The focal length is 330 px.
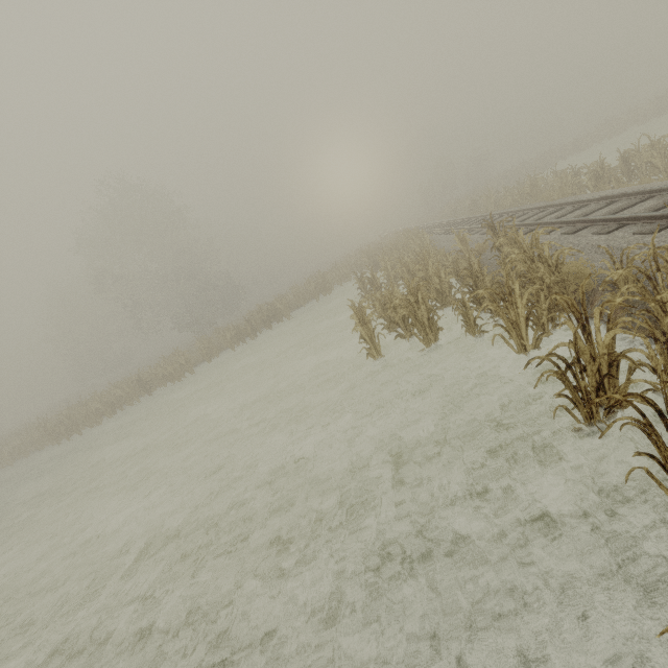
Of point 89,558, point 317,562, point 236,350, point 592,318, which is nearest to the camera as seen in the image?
point 317,562

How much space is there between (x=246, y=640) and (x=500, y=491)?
11.7 ft

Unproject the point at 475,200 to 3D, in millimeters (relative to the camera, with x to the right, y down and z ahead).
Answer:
(11029, -10378, 26047)

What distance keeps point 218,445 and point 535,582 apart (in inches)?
332

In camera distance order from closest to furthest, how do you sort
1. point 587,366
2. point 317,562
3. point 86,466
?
point 587,366 < point 317,562 < point 86,466

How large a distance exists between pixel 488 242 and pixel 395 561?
40.1 feet

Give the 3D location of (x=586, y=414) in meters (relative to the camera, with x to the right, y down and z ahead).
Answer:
(3.04, 0.97, 4.02)

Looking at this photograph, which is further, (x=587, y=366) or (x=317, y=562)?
(x=317, y=562)

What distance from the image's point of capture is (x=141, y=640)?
4688mm

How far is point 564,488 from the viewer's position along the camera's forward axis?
3867 mm

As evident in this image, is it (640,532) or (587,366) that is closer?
(640,532)

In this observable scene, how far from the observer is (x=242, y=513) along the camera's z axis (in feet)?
20.6

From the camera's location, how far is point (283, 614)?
4.05 m

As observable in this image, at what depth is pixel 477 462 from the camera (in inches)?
189

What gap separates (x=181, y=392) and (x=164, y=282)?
20.4m

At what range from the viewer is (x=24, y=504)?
13.2 meters

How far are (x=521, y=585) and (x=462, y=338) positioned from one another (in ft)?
20.0

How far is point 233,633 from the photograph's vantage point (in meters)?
4.14

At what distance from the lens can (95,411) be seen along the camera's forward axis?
2155cm

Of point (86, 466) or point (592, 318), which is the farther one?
point (86, 466)

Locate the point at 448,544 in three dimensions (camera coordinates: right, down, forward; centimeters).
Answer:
(134, 246, 390)

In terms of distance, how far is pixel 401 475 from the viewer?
526 cm
